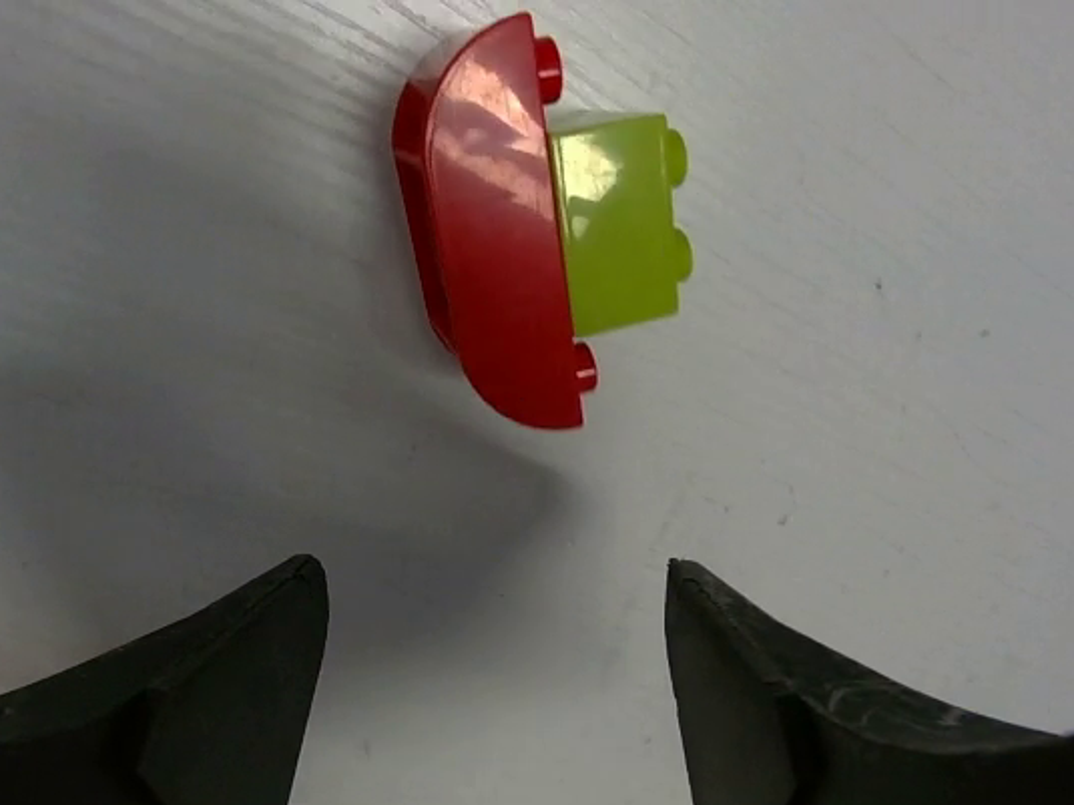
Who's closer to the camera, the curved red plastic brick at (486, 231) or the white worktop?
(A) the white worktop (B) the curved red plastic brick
(B) the curved red plastic brick
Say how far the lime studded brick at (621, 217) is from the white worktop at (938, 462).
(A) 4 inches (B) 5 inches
(B) 5 inches
